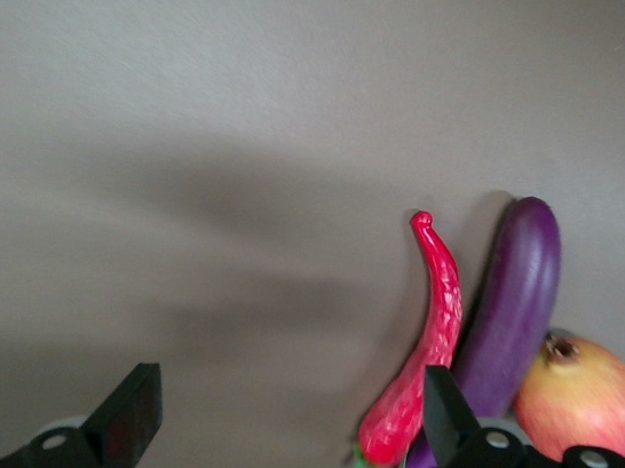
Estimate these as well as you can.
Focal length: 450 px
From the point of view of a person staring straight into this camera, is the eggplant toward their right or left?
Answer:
left
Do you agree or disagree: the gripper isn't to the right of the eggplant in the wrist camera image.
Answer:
agree
